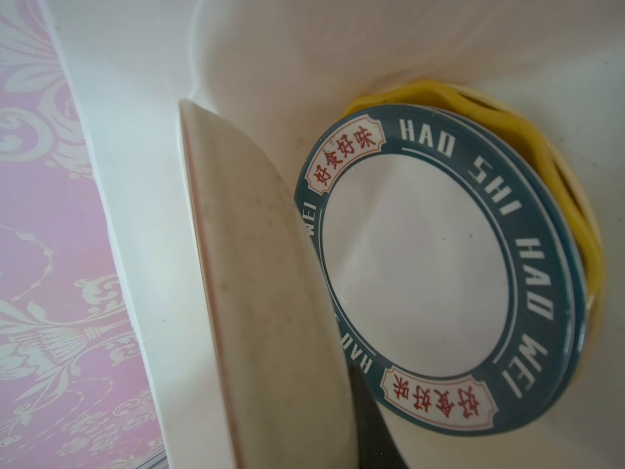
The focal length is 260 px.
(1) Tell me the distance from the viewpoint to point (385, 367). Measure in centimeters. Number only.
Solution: 19.2
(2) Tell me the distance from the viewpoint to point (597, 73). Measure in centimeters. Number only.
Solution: 10.5
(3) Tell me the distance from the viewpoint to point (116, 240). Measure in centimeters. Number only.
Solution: 18.2
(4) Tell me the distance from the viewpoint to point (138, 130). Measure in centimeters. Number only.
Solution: 16.9
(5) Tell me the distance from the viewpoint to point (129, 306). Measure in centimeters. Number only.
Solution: 19.6
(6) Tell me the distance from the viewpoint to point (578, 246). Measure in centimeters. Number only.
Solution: 9.6
